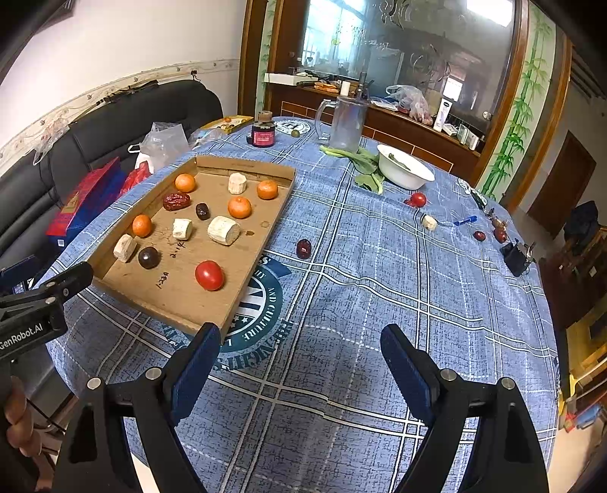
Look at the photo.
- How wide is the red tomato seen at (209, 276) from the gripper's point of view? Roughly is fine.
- 4 cm
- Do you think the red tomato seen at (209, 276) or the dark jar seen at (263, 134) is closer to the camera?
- The red tomato
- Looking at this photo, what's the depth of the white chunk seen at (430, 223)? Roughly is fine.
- 38 cm
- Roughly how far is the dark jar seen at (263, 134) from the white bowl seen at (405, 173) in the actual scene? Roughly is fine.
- 34 cm
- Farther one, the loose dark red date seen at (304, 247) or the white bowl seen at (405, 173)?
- The white bowl
